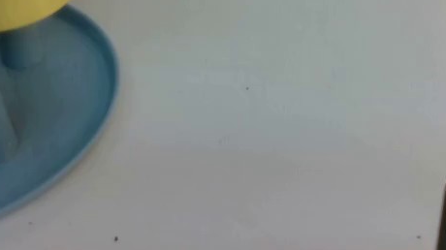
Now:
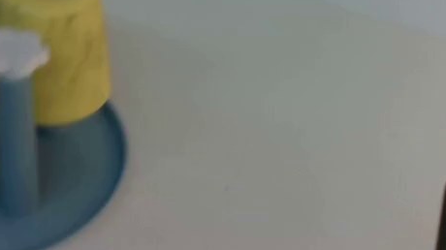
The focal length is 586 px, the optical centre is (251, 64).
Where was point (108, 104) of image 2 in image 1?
[87, 18]
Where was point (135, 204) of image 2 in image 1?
[140, 116]
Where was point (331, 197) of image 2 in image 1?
[379, 70]
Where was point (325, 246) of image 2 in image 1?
[385, 122]
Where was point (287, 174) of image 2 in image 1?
[320, 56]
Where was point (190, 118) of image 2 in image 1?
[191, 19]
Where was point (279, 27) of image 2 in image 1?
out of view
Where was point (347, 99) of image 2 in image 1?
out of view
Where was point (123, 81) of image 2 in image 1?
out of view
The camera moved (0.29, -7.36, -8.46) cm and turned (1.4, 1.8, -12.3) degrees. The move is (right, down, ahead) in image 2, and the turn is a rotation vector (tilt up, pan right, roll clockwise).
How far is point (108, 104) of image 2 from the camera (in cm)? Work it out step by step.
Match in image 1: (87, 18)
Lens distortion: small
With the camera's turn undone = (87, 18) rotated by (-1.4, -1.8, 12.3) degrees = (80, -4)
Shift in y = -4 - 104 = -108 px
Pixels from centre = -4 - 64 = -68 px
Depth = (focal length * move down - pixels from centre * move ahead) / shift = (586 * (-7.36) - (-68) * (-8.46)) / (-108) = (-4312.96 - 575.28) / (-108) = -4888.24 / (-108) = 45.3 cm
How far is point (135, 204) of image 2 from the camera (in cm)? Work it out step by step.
Match in image 1: (140, 116)
Lens distortion: small
With the camera's turn undone = (140, 116) rotated by (-1.4, -1.8, 12.3) degrees = (111, 104)
Shift in y = 104 - 204 = -100 px
Pixels from centre = 104 - 64 = 40 px
Depth = (focal length * move down - pixels from centre * move ahead) / shift = (586 * (-7.36) - 40 * (-8.46)) / (-100) = (-4312.96 - (-338.4)) / (-100) = -3974.56 / (-100) = 39.7 cm
